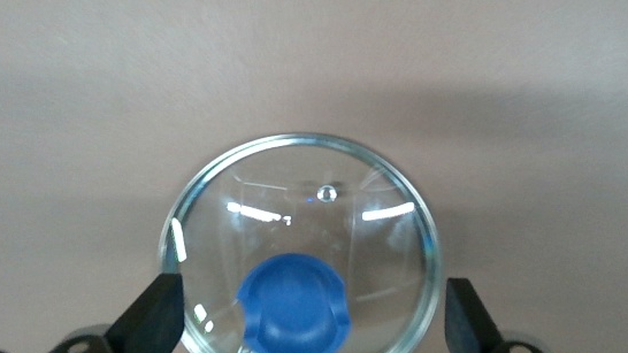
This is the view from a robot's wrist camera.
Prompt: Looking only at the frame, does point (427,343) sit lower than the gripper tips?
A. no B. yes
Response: B.

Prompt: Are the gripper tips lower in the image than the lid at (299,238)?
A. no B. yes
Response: B.

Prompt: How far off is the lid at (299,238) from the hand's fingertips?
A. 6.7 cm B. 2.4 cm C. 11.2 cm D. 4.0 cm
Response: C.

